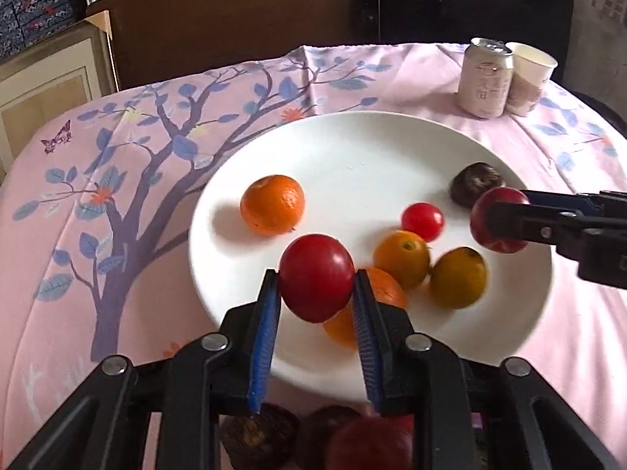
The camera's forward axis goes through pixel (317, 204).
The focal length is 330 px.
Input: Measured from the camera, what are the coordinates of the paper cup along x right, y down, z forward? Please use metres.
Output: (0.264, -0.160, 0.314)
